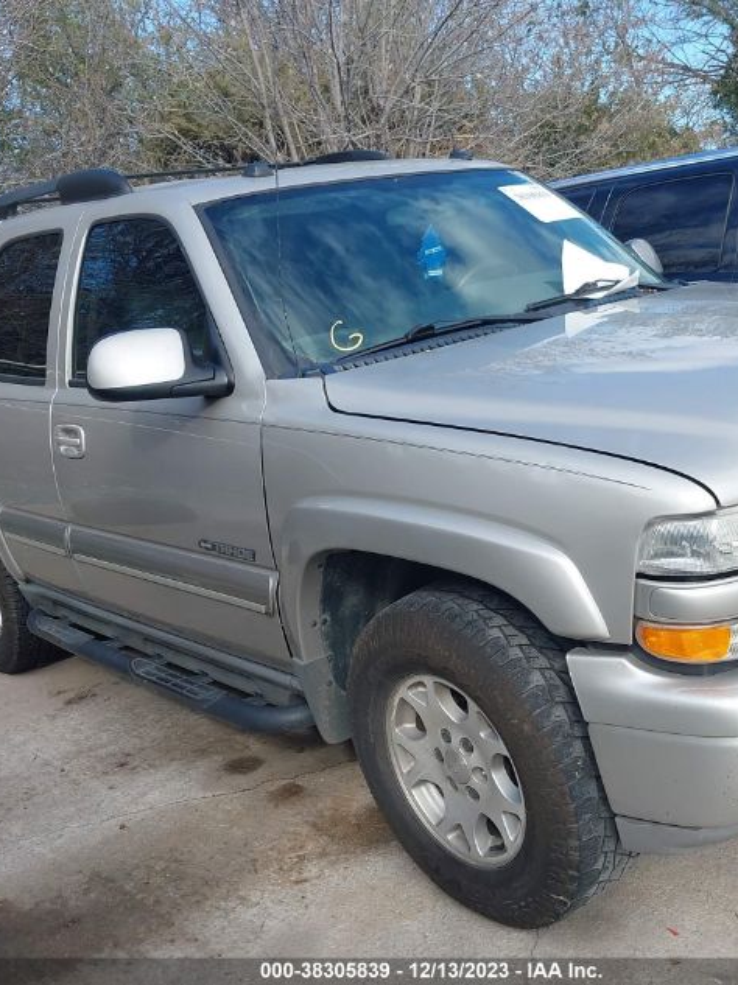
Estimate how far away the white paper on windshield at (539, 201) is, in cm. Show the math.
Edges: (498, 190), (581, 217)
Physical span: about 30.2 cm
Apparent span = sqrt((581 - 498)^2 + (217 - 190)^2) = 87 px
Focal length: about 1190 px
Depth = focal length * physical span / apparent span = 1190 * 30.2 / 87 = 413.1 cm
